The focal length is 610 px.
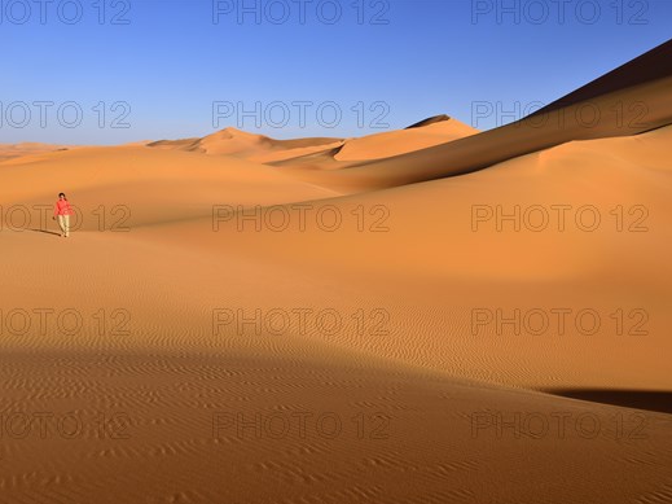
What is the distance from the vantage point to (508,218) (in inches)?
705

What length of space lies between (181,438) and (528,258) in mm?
12953

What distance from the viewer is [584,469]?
382 centimetres

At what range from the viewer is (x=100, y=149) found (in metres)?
39.8

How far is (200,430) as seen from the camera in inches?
163

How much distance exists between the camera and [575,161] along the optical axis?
23.0m

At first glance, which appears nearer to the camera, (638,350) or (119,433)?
(119,433)

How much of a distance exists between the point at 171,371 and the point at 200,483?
8.27 feet

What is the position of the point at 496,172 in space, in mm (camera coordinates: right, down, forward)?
(5893, -2899, 22322)

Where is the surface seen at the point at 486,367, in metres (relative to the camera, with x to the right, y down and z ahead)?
(2.15, 1.65, 8.71)

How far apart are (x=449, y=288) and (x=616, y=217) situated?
8.66 m

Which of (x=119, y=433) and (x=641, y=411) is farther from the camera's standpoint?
(x=641, y=411)

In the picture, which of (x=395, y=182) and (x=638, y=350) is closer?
(x=638, y=350)

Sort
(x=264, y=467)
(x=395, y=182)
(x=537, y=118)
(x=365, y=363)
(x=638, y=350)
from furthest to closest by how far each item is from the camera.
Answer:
(x=537, y=118), (x=395, y=182), (x=638, y=350), (x=365, y=363), (x=264, y=467)

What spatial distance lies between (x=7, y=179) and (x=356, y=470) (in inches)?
1324

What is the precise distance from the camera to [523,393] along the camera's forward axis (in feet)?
20.8

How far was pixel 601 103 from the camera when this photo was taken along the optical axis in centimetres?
4602

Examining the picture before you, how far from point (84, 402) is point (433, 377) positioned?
3638 millimetres

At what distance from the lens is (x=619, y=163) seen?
23.0m

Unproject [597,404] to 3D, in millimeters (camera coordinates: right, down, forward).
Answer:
(2564, 1498, 5950)

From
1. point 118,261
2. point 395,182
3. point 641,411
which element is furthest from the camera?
point 395,182

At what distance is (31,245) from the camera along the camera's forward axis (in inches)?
519

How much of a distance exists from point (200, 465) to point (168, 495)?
0.37 m
